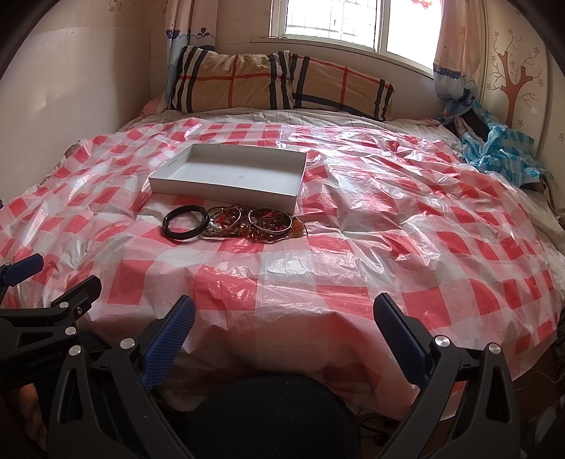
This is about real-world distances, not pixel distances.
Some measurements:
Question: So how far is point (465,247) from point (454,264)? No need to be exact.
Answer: I'd say 7 cm.

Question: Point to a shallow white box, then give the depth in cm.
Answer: (226,191), 34 cm

